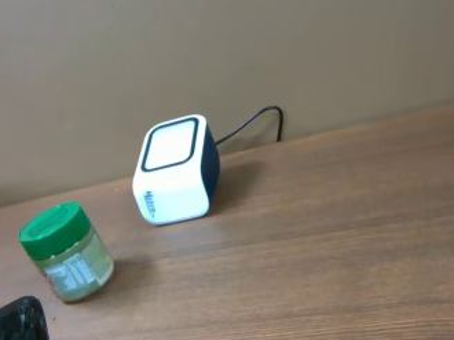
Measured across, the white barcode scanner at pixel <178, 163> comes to 107 mm.
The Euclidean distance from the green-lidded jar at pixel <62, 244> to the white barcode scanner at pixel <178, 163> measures 154 mm.
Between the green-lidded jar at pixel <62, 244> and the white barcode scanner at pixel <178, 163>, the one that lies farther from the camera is the white barcode scanner.
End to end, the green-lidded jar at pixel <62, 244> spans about 96 mm.
